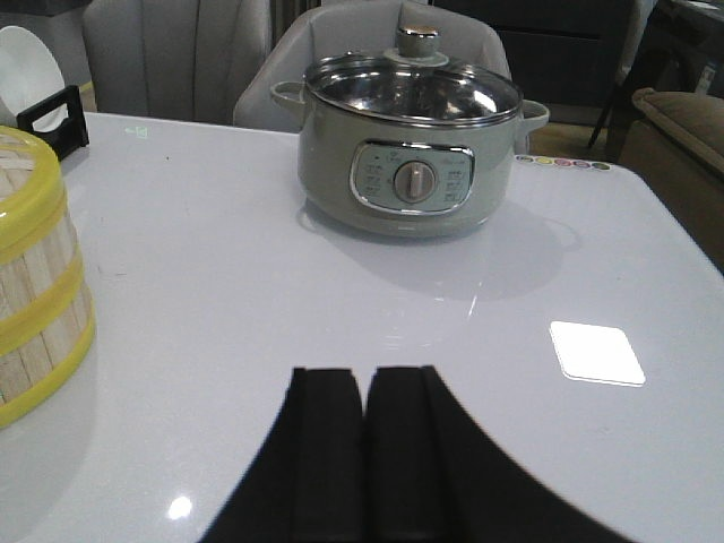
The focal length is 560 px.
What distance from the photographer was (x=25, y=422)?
37.4 cm

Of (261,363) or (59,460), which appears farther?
(261,363)

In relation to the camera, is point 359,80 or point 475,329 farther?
point 359,80

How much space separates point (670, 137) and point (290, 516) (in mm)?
1556

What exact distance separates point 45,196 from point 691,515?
45.2 centimetres

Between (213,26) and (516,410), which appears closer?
(516,410)

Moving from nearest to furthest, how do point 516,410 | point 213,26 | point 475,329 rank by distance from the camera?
point 516,410 → point 475,329 → point 213,26

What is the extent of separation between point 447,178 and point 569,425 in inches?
9.77

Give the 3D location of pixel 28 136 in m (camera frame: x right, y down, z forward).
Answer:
(-0.245, -0.091, 0.418)

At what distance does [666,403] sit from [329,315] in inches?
10.80

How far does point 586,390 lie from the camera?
1.415 feet

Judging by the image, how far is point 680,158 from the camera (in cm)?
133.1

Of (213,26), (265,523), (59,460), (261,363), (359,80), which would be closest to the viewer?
(265,523)

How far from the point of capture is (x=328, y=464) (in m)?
0.09

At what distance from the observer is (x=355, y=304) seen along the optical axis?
0.51 meters

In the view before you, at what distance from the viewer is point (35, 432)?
1.206 feet

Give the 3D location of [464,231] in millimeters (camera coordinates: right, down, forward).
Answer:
(121, -31, 636)

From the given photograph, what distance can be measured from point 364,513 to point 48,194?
14.03 inches

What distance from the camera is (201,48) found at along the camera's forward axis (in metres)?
1.42

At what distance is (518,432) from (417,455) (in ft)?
1.08

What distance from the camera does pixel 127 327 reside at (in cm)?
45.9

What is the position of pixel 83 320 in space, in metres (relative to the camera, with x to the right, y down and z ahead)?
(-0.208, 0.047, 0.424)

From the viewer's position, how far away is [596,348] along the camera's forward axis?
477mm
